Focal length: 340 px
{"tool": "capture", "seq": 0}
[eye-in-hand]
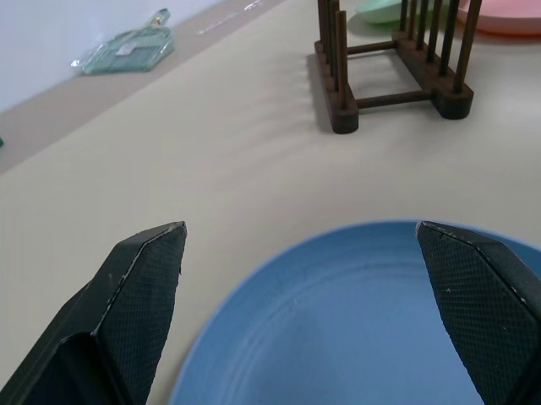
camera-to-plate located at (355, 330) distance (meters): 0.16
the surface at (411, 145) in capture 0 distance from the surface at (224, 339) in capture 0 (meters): 0.21
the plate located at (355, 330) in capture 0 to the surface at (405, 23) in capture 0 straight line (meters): 0.39
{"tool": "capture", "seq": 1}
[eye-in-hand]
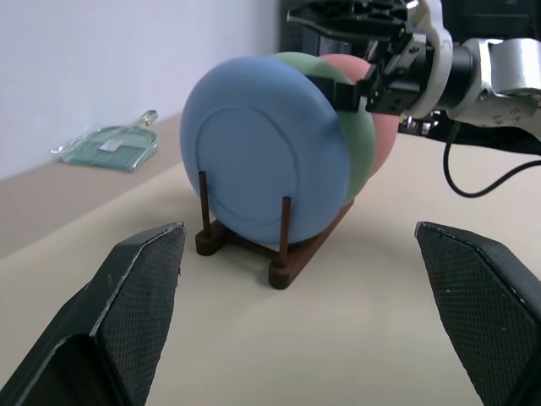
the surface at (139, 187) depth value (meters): 0.51
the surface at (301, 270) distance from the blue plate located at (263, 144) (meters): 0.15
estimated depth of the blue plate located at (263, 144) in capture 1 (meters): 0.28
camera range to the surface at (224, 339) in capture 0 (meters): 0.16
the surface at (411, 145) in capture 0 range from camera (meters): 0.27
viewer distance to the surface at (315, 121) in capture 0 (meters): 0.32
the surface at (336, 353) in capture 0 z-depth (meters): 0.15
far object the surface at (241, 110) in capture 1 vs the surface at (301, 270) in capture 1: surface at (301, 270) in capture 1
